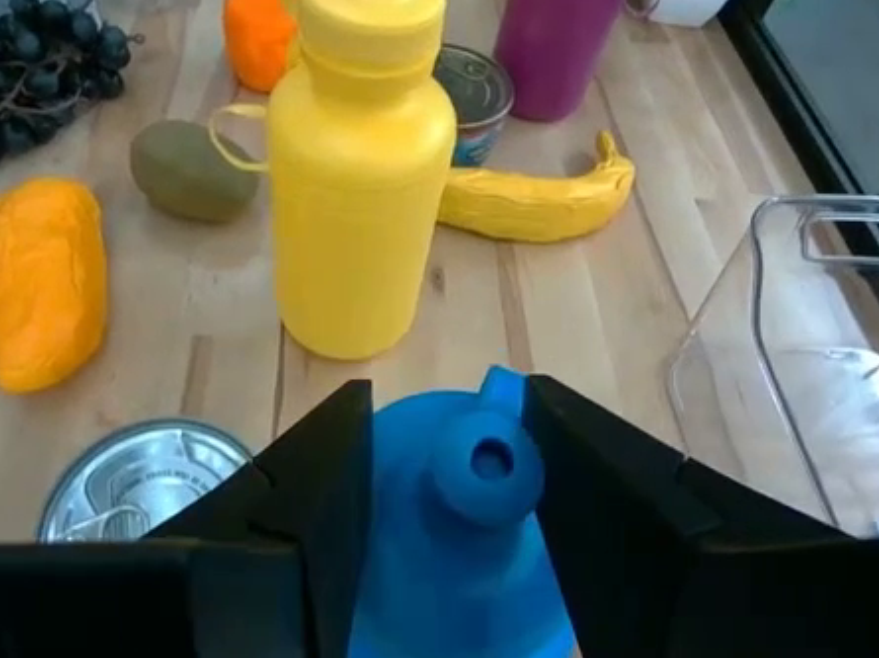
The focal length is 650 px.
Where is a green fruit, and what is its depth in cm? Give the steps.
Location: (190, 180)
Edge pixels: (143, 131), (233, 218)
Size in pixels = √((233 − 143)² + (218 − 131)²) = 125 px
Physical size ≈ 6.6 cm
Depth = focal length × physical size ÷ size in pixels = 650 × 6.6 ÷ 125 = 34.3 cm
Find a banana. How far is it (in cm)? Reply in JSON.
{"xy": [506, 206], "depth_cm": 36.6}
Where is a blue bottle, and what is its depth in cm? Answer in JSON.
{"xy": [463, 603], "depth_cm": 9.5}
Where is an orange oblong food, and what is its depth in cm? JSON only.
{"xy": [44, 295], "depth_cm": 27.9}
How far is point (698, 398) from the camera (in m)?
0.337
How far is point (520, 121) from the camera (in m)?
0.457
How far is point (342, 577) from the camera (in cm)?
7.7
